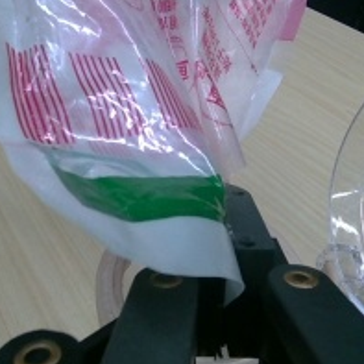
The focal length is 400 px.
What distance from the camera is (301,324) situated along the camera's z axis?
6.3 centimetres

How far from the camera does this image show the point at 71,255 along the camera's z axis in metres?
0.260

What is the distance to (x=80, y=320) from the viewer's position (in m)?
0.230

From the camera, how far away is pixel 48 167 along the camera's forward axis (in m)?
0.084

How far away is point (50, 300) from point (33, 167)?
6.99 inches

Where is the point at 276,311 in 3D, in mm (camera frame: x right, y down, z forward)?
(16, 23, 70)

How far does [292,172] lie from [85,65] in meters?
0.269

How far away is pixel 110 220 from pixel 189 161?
0.070ft

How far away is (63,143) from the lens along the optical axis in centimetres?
8.4

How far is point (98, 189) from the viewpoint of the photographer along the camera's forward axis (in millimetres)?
82

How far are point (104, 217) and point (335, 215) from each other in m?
0.100

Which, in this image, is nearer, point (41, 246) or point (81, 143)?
point (81, 143)

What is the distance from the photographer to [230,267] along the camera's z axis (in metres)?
0.080

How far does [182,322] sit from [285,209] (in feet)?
0.815

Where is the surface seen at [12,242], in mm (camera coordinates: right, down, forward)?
(-113, 41, 265)

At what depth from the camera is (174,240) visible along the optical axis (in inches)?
3.11

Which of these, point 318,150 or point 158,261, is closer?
point 158,261

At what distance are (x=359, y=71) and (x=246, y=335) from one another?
0.446 m

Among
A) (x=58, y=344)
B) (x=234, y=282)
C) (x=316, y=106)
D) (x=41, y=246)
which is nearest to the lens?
(x=58, y=344)

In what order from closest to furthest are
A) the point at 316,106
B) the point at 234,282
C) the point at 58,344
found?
the point at 58,344 < the point at 234,282 < the point at 316,106

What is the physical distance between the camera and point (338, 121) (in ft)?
1.269

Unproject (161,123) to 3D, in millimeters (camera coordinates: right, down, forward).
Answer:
(-4, -13, 87)

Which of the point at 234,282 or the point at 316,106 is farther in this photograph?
the point at 316,106
